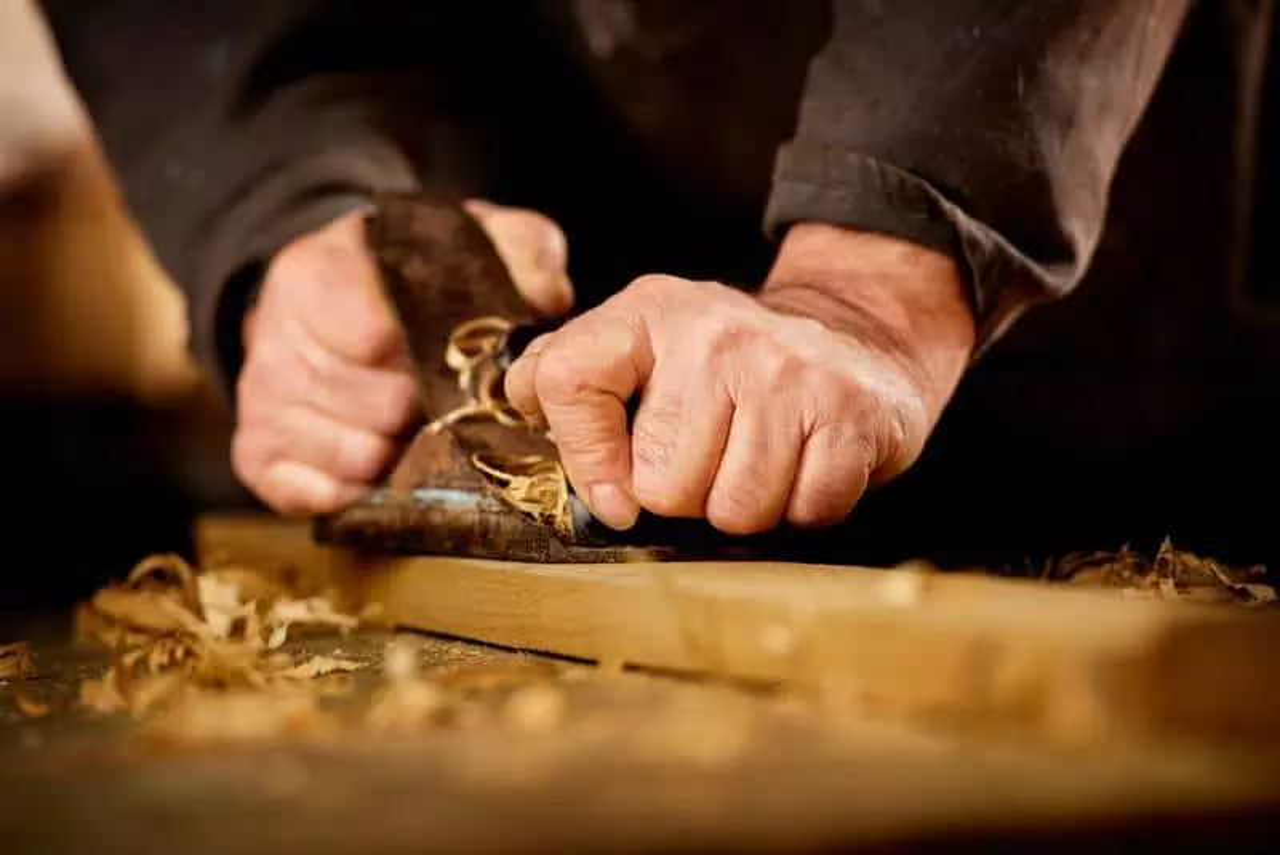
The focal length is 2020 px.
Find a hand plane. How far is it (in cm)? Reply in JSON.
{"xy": [474, 421], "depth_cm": 59.4}
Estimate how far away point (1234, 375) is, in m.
0.861
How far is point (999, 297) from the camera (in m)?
0.590
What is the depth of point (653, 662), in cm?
49.0
